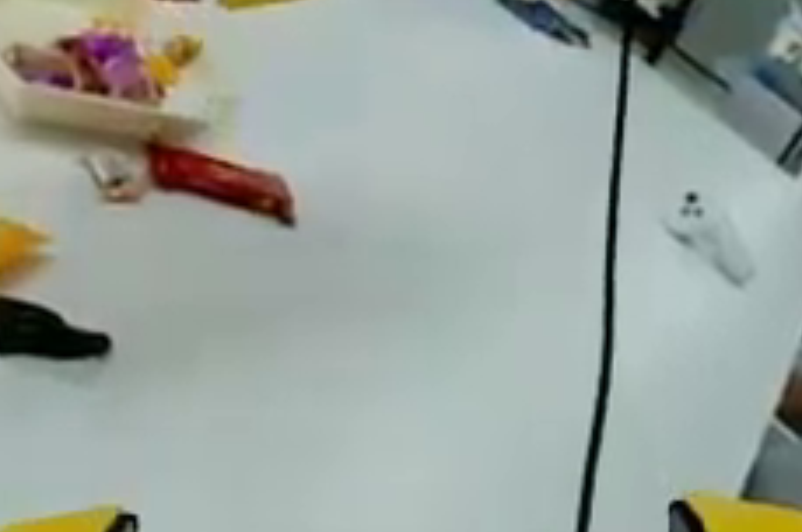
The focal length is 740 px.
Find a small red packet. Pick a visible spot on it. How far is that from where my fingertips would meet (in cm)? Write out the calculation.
Where the fingertips would meet: at (375, 454), depth ≈ 12.4 cm
Small red packet: at (183, 173), depth ≈ 41.1 cm
Ahead = object depth − fingertip depth = 41.1 − 12.4 = 28.7 cm
Right of the fingertips ≈ -11.4 cm
Down from the fingertips ≈ -4.7 cm
Distance = √(ahead² + right² + down²) = √(28.7² + (-11.4)² + (-4.7)²) = 31.2 cm
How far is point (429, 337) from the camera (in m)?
0.412
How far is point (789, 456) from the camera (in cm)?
43.9
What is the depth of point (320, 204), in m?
0.477
